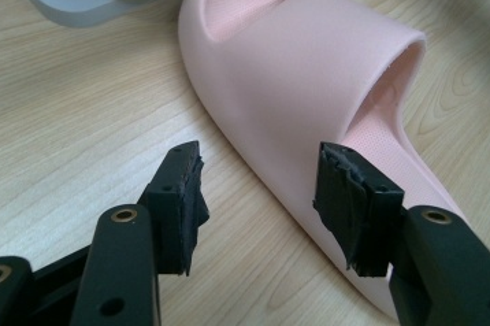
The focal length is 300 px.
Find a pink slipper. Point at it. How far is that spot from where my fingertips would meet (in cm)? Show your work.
Where the fingertips would meet: at (256, 178), depth ≈ 11.2 cm
Pink slipper: at (303, 62), depth ≈ 14.2 cm
Ahead = object depth - fingertip depth = 14.2 - 11.2 = 3.0 cm
Right of the fingertips ≈ 2.5 cm
Down from the fingertips ≈ -5.4 cm
Total distance = sqrt(ahead^2 + right^2 + down^2) = sqrt(3.0^2 + 2.5^2 + (-5.4)^2) = 6.7 cm
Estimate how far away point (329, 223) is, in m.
0.096
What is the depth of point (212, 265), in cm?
15.4
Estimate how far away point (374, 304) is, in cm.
17.1
